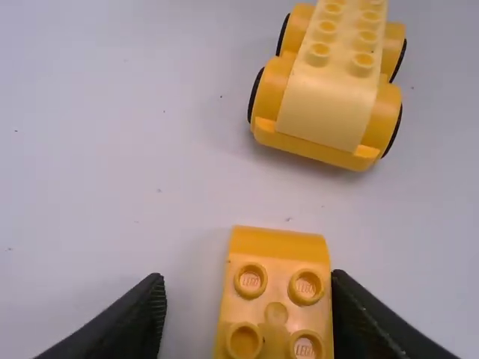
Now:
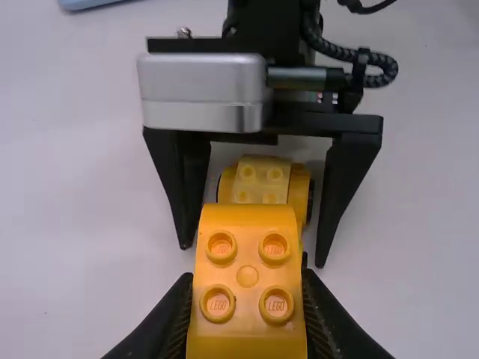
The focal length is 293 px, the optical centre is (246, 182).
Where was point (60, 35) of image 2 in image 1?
out of view
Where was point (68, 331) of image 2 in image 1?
[51, 153]
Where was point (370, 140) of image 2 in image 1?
moved
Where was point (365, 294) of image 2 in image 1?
[452, 177]
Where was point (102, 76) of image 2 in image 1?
out of view
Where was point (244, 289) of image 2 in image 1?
moved
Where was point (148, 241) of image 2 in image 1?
[179, 82]
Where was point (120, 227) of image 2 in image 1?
[143, 62]
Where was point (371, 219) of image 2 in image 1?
[456, 110]
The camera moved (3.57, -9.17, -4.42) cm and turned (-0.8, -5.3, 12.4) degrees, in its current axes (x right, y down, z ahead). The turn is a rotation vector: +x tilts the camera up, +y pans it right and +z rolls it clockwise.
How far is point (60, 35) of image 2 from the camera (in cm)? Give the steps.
In image 1: out of view, so can't triangulate
Depth by eye ≈ 35.9 cm
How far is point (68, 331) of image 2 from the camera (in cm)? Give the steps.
In image 1: (51, 153)
Lens distortion: small
Without the rotation = (51, 153) rotated by (0.8, 5.3, -12.4) degrees = (86, 188)
Parallax in y = 188 - 331 = -143 px
Pixels from centre = 188 - 182 = 6 px
Depth = (focal length × move down - pixels from centre × move ahead) / parallax = (293 × (-9.17) - 6 × (-4.42)) / (-143) = (-2686.81 - (-26.52)) / (-143) = -2660.29 / (-143) = 18.6 cm
